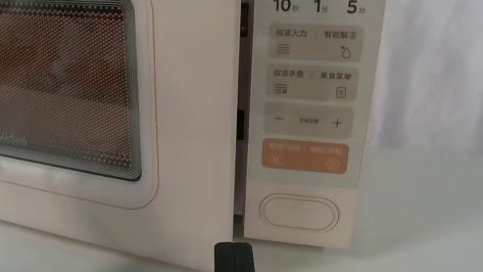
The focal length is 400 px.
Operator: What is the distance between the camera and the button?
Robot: 0.295m.
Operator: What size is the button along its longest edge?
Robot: Roughly 0.058m at its longest.
